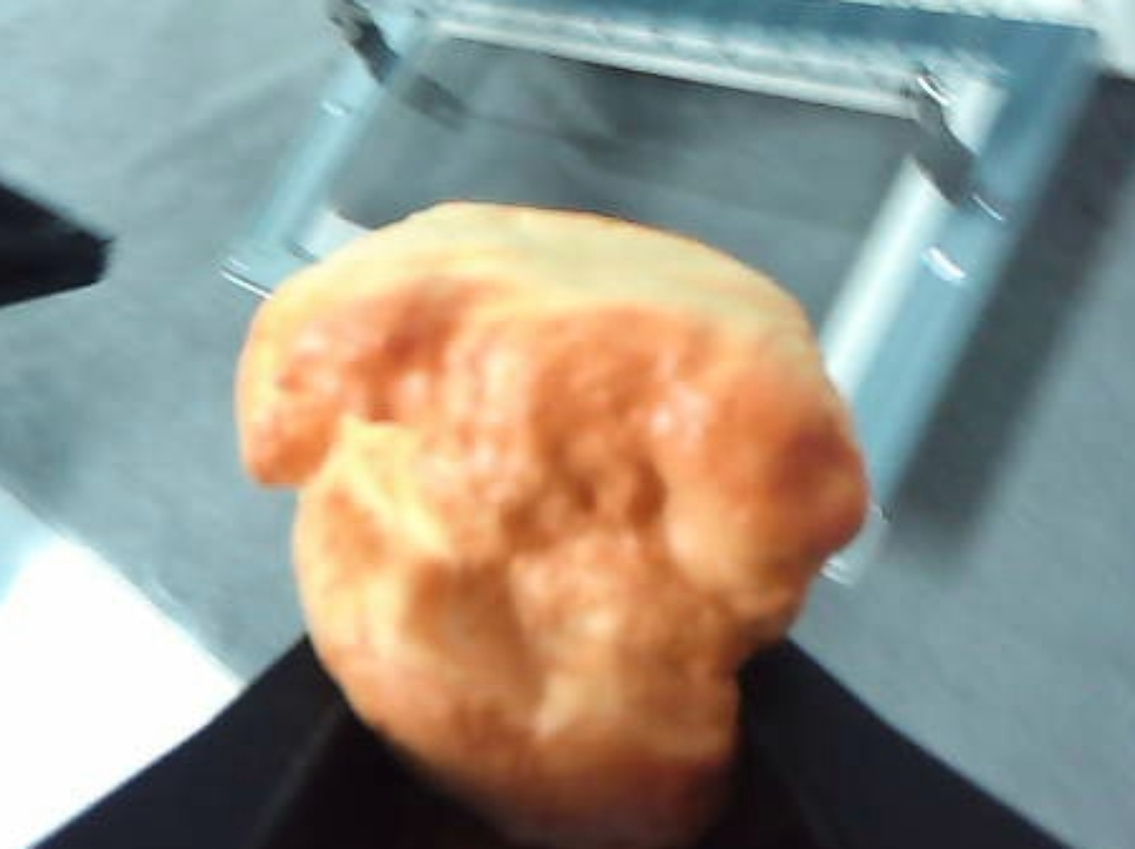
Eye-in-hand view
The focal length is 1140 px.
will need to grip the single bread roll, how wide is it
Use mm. Width-wise, the single bread roll comes in at 46 millimetres.
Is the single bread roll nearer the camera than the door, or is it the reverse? In the depth comparison of the single bread roll and the door, the closer one is the single bread roll.
